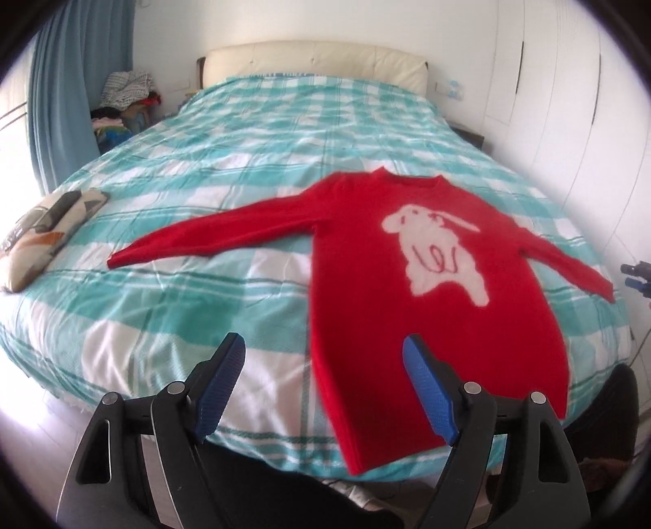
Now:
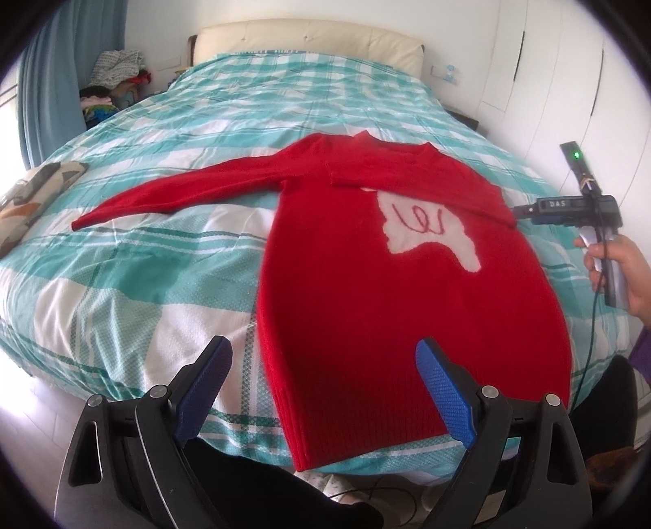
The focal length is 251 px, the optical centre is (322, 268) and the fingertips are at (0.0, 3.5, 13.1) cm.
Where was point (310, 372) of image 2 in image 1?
[358, 399]
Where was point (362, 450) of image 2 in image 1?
[398, 456]
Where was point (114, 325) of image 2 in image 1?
[177, 368]
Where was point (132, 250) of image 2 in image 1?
[181, 295]
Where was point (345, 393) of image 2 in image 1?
[385, 414]
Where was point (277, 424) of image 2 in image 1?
[330, 441]
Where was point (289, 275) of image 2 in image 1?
[333, 320]
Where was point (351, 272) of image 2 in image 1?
[383, 315]
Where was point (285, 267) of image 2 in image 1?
[328, 313]
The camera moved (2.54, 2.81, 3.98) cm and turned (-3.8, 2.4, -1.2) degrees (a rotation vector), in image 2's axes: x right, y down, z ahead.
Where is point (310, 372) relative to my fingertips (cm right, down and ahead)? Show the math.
In image 1: (358, 399)
Lens distortion: too large to triangulate
Depth by eye ~ 14.0 cm
Right of the camera ~ -0.7 cm
Down from the camera ~ 6.1 cm
Offset = (right, down, depth) - fingertips = (-0.7, 6.1, 14.0) - (0.0, 3.5, 13.1) = (-0.7, 2.6, 0.9) cm
Between the fingers? no
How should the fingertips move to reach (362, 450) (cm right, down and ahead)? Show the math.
In image 1: (398, 456)
Lens distortion: too large to triangulate
Depth by eye ~ 11.9 cm
Right of the camera ~ 2.4 cm
Down from the camera ~ 10.8 cm
Offset = (right, down, depth) - fingertips = (2.4, 10.8, 11.9) - (0.0, 3.5, 13.1) = (2.4, 7.3, -1.2) cm
Between the fingers? no
